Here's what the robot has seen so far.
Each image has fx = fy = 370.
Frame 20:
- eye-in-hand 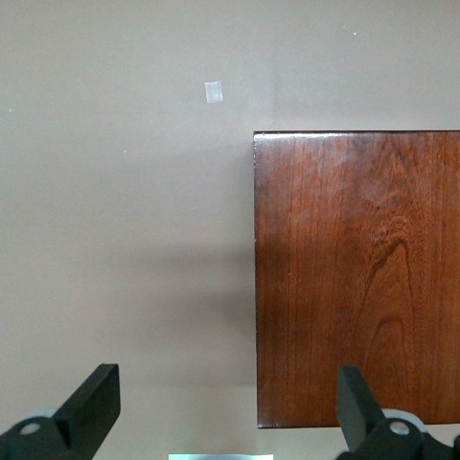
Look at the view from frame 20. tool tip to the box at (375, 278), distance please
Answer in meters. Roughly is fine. 0.28
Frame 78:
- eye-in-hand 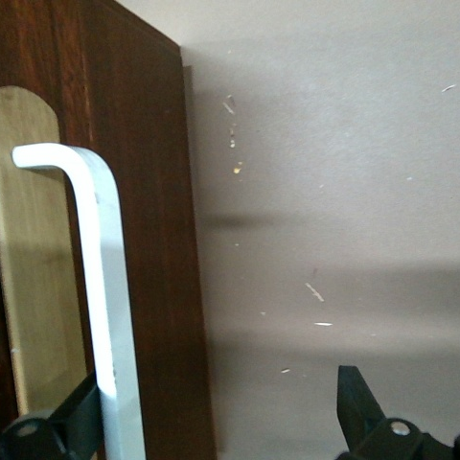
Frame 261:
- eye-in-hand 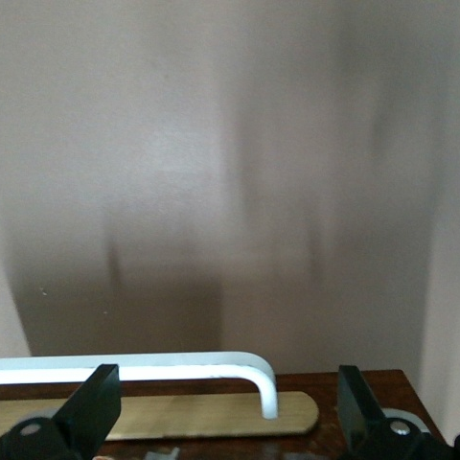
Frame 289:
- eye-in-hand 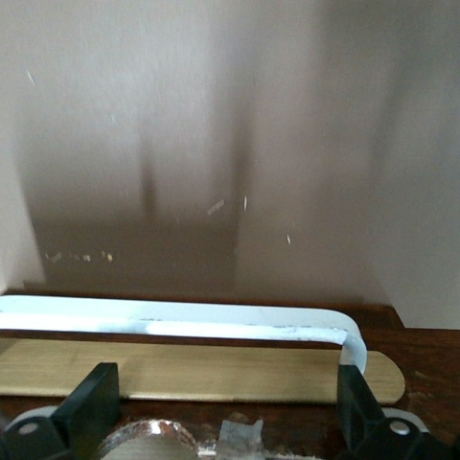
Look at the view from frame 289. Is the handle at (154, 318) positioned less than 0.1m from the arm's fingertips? Yes.
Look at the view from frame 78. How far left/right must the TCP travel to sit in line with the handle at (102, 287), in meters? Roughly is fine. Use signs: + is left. 0.04
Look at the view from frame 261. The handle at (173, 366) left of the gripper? Yes.
